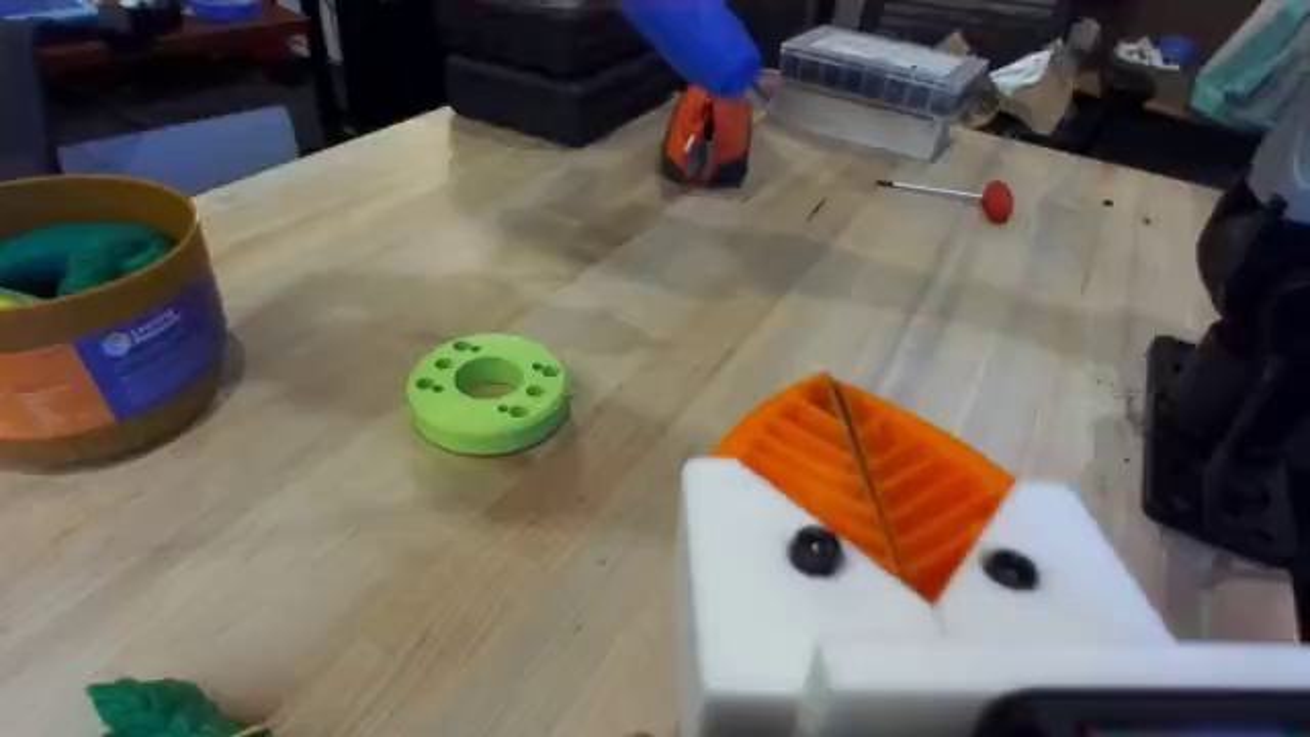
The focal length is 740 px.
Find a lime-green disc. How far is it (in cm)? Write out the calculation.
Location: (488, 381)
Edge pixels: (408, 394), (565, 394)
Apparent size = 565 - 408 = 157 px
Physical size ≈ 8.5 cm
Depth = focal length · physical size / apparent size = 740 · 8.5 / 157 = 40.1 cm
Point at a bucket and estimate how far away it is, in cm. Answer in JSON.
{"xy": [111, 351], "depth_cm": 33.6}
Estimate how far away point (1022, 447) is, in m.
0.438
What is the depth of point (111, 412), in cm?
35.3
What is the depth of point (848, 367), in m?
0.487
